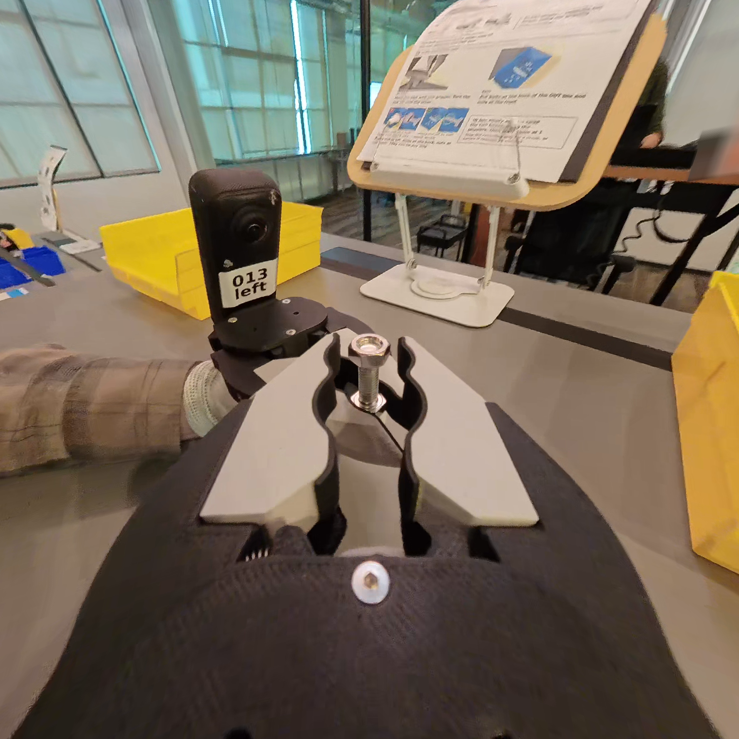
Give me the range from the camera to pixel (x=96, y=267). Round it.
Looks like 172 centimetres.
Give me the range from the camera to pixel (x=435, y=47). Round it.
Looks like 45 centimetres.
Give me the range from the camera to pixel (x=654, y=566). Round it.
Looks like 20 centimetres.
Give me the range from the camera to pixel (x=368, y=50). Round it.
Looks like 148 centimetres.
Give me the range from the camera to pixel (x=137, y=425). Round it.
Looks like 24 centimetres.
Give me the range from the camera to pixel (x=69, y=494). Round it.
Looks like 24 centimetres.
